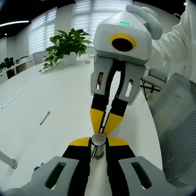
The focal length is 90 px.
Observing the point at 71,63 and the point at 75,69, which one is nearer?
the point at 75,69

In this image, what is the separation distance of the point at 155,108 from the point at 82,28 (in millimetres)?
2630

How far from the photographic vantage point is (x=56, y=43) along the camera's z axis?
0.606 metres

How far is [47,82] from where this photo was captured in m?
0.408

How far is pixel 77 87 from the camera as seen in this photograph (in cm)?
35.9

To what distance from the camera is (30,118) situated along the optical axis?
0.637 feet

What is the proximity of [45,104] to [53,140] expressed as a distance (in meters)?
0.148

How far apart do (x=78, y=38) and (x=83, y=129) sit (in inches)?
29.51

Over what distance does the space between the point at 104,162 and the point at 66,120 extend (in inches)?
5.50

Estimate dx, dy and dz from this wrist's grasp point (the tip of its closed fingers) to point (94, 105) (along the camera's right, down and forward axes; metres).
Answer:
(-0.007, -0.050, 0.010)

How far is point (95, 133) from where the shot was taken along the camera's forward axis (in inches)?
4.94

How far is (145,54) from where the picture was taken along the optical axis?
3.14 inches

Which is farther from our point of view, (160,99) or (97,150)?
(160,99)

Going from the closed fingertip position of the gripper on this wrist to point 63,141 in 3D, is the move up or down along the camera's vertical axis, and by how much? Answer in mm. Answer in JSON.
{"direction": "down", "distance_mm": 32}

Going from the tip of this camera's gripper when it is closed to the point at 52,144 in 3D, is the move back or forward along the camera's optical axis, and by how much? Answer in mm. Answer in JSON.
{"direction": "forward", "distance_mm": 32}

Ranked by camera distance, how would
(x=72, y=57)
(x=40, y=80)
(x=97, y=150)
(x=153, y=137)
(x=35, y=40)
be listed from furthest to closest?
(x=35, y=40) > (x=72, y=57) > (x=40, y=80) > (x=153, y=137) > (x=97, y=150)

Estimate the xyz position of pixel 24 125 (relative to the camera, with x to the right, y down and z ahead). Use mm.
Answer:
(-208, 77, 170)

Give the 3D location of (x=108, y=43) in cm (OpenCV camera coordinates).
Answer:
(1.2, -6.0, 8.1)

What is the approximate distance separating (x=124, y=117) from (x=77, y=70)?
1.642 feet

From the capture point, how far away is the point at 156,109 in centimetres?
24.9

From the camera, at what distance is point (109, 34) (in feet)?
0.223

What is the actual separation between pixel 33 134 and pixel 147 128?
11.66 inches

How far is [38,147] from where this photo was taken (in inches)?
5.18

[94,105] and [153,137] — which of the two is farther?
[153,137]

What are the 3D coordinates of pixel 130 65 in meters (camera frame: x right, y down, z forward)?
(0.048, -0.048, 0.116)

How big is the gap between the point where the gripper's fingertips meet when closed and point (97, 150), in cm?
1.8

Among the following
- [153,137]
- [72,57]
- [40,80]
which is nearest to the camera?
[153,137]
